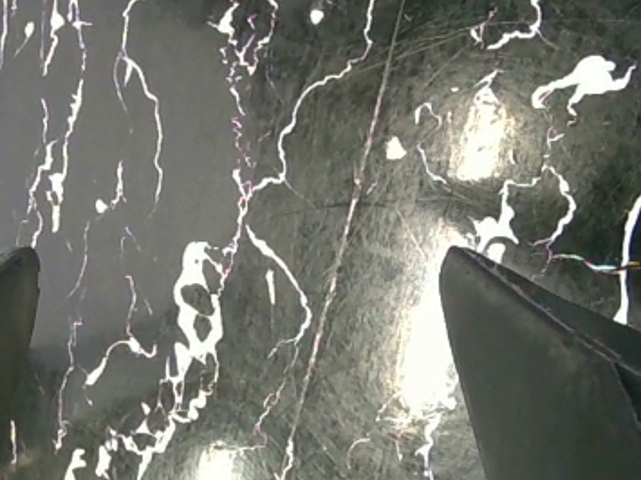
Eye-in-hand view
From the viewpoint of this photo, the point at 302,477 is 24.2 centimeters away.
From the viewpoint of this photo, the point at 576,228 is 18.1 centimeters away.
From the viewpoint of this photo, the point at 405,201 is 20.6 centimeters away.
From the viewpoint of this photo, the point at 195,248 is 25.6 centimeters away.
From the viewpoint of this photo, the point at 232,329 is 25.1 centimeters away.
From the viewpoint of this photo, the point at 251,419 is 25.2 centimeters away.
